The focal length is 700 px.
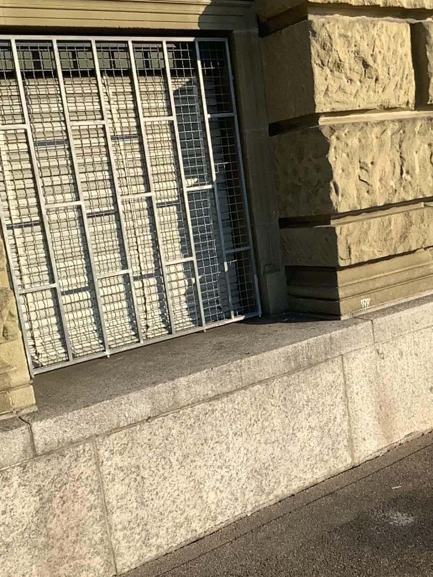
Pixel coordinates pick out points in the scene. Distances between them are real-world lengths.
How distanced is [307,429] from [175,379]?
32.1 inches

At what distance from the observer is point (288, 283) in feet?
12.8

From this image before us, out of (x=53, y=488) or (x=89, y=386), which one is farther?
(x=89, y=386)

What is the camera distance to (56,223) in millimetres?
3442

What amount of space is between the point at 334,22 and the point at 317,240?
1107mm

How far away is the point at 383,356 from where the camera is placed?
12.1 feet

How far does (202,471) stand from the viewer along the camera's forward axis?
304 centimetres

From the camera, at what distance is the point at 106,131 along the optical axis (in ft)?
11.6

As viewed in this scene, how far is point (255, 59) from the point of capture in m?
3.83

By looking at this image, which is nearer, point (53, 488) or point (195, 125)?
point (53, 488)

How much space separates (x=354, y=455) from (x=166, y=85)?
2149 millimetres

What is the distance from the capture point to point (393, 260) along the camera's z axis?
3896 millimetres

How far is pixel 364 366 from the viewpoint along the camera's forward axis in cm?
359

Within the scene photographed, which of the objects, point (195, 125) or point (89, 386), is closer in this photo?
point (89, 386)

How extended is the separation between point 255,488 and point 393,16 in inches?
102

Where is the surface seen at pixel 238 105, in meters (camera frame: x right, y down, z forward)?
(0.12, -1.01, 3.89)

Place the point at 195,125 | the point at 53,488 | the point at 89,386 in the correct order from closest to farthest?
the point at 53,488
the point at 89,386
the point at 195,125

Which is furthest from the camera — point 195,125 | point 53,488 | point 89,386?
point 195,125

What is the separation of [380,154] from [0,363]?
2276 mm

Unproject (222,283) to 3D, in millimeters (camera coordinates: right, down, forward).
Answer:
(31, -27, 3991)

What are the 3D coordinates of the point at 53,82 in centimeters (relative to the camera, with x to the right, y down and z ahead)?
(-77, -98, 337)

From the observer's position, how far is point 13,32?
10.3 feet

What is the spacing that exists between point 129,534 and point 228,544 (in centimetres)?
42
